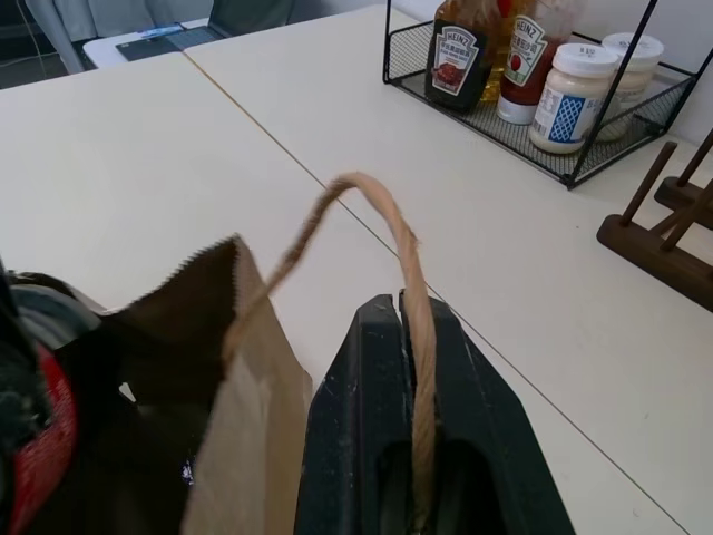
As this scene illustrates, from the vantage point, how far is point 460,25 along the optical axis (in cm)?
47.7

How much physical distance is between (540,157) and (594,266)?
0.156m

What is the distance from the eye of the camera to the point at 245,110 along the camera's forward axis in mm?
531

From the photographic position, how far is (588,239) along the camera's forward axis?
0.387 m

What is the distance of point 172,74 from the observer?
600mm

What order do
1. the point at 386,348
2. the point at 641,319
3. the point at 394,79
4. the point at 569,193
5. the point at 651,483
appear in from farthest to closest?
the point at 394,79 > the point at 569,193 > the point at 641,319 > the point at 651,483 > the point at 386,348

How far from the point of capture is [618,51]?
429 millimetres

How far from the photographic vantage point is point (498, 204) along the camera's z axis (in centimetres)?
41.5

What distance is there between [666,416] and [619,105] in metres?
0.321

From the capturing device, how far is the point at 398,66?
2.042 ft

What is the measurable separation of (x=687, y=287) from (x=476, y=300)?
0.559 feet

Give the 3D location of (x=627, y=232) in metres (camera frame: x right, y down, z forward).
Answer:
(0.235, -0.030, 0.372)

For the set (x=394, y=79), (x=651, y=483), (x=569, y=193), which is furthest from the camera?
(x=394, y=79)

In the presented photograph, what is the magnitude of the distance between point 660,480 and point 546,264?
0.556ft

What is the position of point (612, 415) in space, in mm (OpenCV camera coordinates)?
(164, 93, 276)

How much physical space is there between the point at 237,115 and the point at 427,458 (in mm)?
526

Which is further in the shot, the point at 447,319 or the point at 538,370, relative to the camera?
the point at 538,370

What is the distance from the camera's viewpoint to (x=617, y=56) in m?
0.424

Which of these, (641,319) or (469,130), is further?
(469,130)

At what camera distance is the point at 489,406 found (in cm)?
6.4

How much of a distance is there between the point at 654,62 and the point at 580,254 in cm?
22.7

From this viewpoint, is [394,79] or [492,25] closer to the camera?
[492,25]

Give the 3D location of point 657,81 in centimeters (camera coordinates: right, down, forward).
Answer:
(34.2, -20.8, 48.8)
